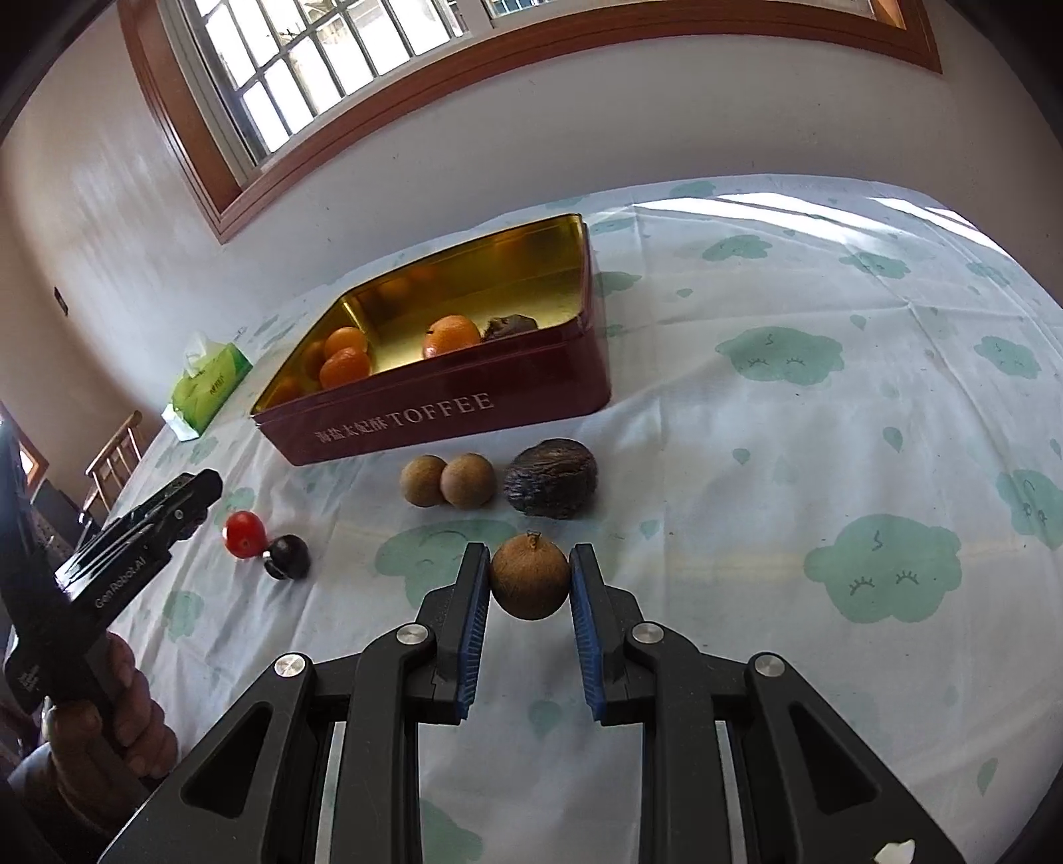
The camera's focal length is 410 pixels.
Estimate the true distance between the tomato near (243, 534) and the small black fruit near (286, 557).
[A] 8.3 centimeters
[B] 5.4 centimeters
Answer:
[B] 5.4 centimeters
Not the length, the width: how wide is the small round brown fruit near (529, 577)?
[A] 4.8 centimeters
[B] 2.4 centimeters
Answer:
[B] 2.4 centimeters
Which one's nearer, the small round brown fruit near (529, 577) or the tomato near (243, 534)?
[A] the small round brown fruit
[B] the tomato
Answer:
[A] the small round brown fruit
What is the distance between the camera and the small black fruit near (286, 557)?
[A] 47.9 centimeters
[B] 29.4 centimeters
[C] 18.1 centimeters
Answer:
[C] 18.1 centimeters
